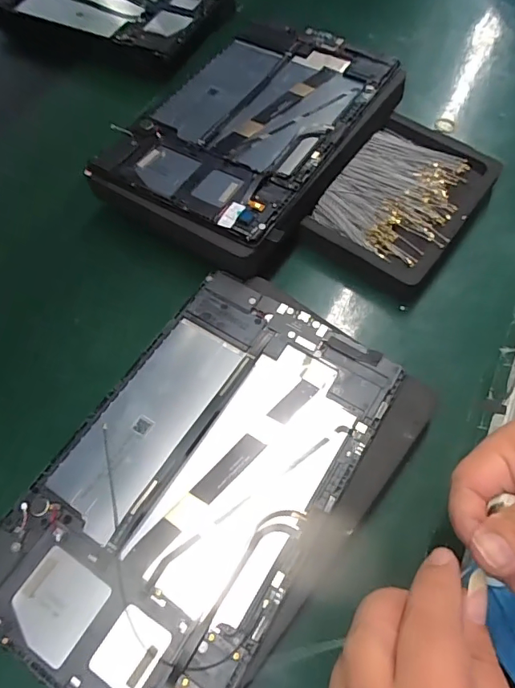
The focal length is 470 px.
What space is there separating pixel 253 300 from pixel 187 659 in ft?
0.680

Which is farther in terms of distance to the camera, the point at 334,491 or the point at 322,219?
the point at 322,219

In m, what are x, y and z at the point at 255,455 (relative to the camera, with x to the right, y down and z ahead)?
(-0.001, 0.065, 0.273)

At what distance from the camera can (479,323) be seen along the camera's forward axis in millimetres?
341

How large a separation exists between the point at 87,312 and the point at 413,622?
11.29 inches

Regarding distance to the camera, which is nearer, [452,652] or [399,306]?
[452,652]

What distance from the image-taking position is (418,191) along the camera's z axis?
1.211ft

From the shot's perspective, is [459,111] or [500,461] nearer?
[500,461]

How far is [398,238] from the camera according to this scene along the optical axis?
0.359 metres

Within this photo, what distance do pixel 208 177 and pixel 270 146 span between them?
56mm

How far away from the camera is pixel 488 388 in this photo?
316 millimetres

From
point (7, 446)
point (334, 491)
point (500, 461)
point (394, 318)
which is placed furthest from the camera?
point (394, 318)

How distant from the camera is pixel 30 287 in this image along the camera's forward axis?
1.197 ft

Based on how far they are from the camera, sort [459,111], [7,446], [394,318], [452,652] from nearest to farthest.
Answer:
[452,652], [7,446], [394,318], [459,111]

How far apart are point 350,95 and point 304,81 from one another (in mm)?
42

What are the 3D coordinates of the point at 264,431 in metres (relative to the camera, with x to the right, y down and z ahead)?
(0.004, 0.052, 0.278)

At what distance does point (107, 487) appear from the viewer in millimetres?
269

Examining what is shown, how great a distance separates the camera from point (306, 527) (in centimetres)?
25.4

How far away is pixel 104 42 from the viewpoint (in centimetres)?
49.1

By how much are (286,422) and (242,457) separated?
0.033 m

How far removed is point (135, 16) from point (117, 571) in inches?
20.66

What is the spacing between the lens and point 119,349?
0.340 meters

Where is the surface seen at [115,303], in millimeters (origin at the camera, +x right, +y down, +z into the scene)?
(-104, -30, 354)
